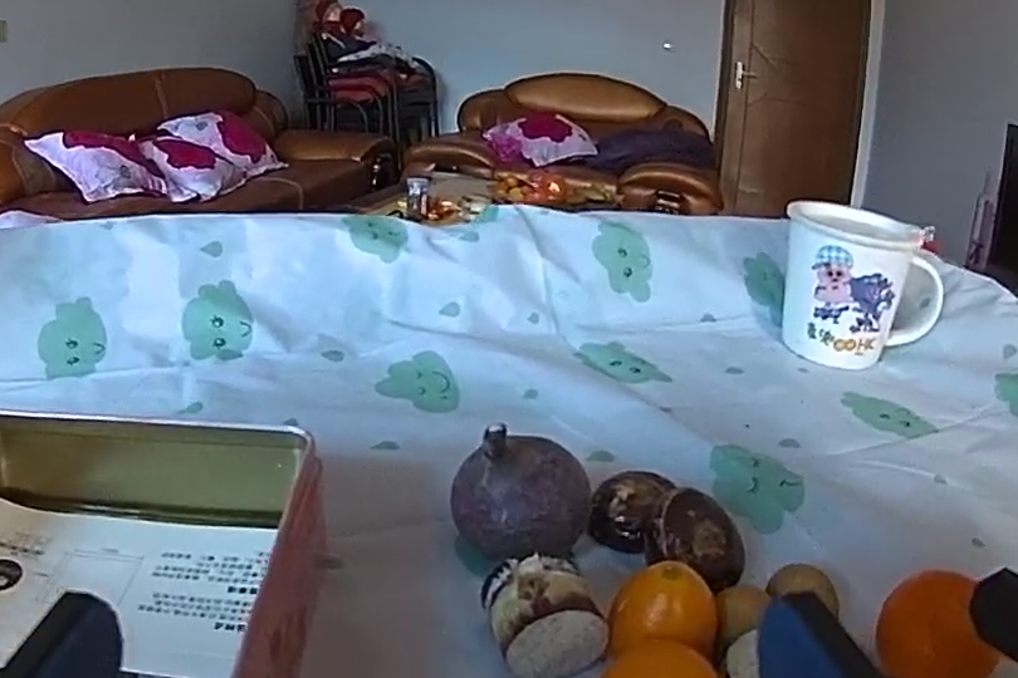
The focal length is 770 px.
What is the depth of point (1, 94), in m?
2.499
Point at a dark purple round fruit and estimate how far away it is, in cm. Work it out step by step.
Position in the image: (518, 494)
Edges: (453, 479), (585, 518)
Apparent size = √((585 - 453)² + (518 - 479)²) = 138 px
Real size ≈ 4.9 cm
Depth = focal length × real size / apparent size = 770 × 4.9 / 138 = 27.3 cm
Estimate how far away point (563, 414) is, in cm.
38.8
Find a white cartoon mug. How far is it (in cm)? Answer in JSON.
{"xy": [852, 261], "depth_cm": 43.4}
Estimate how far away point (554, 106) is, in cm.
391.2
